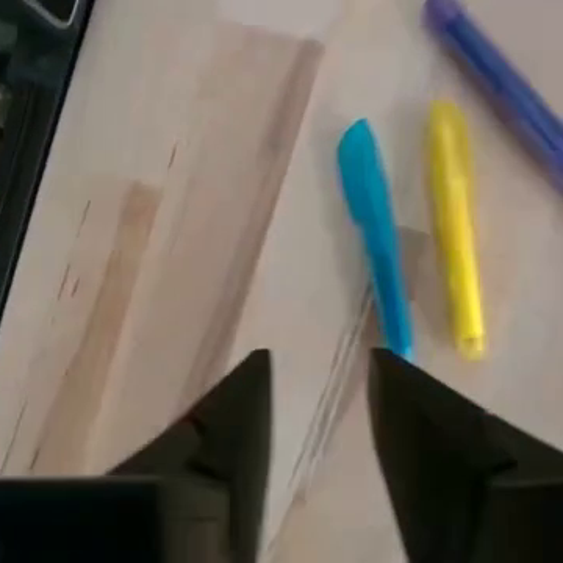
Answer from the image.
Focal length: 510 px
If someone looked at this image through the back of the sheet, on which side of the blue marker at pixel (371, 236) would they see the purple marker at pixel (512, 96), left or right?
left
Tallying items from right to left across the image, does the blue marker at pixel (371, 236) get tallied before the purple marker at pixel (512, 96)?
no
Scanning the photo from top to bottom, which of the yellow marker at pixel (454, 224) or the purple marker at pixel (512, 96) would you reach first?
the purple marker
